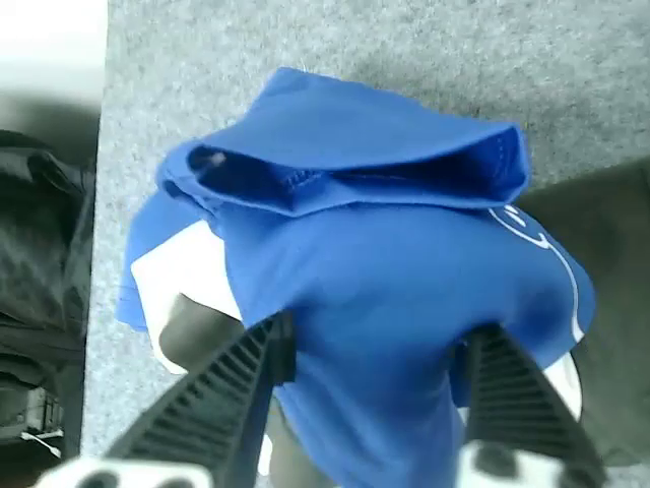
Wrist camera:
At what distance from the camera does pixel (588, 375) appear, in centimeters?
20.4

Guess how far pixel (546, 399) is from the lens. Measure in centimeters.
9.1

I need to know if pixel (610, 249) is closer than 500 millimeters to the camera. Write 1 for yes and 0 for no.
1

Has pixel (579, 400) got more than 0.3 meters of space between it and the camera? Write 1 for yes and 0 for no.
0

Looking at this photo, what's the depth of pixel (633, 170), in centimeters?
20.7

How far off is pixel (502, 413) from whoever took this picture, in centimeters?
8.9

